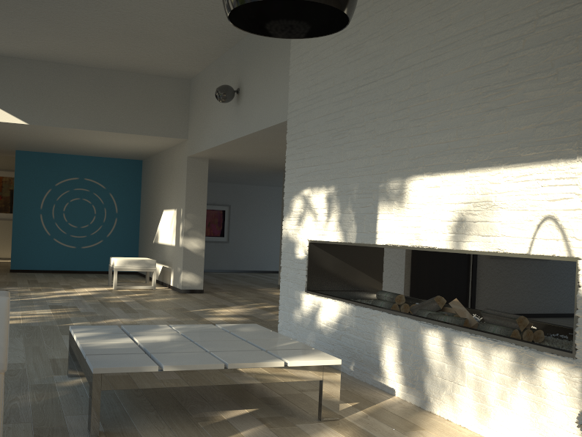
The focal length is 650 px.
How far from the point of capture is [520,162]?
3.01 m

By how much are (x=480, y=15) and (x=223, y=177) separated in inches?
375

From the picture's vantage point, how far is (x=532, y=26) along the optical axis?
9.80ft

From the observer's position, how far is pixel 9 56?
827cm

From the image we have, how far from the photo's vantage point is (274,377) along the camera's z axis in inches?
123

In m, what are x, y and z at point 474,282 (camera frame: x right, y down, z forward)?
(2.19, 0.77, 7.87)

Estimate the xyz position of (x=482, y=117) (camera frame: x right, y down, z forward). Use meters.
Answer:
(0.94, -0.50, 3.26)

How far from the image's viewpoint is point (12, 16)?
21.9 feet

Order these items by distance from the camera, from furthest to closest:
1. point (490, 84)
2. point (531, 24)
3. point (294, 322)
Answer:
point (294, 322) > point (490, 84) > point (531, 24)

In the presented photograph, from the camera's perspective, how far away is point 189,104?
30.4ft

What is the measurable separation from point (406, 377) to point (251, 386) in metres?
0.91

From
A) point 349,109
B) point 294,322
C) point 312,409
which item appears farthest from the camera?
point 294,322

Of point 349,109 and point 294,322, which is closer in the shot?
point 349,109

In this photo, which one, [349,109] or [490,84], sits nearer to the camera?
[490,84]

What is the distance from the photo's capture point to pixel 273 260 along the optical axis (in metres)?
14.6

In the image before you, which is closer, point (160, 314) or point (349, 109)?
point (349, 109)

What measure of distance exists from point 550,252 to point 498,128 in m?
0.67

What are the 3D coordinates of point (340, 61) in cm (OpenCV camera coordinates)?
(35, -112, 468)

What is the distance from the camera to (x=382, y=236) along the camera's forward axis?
4045 mm

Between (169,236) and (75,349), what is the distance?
658cm

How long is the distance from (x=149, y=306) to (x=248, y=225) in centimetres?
695

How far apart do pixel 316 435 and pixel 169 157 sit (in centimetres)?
780

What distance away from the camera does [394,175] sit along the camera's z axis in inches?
156
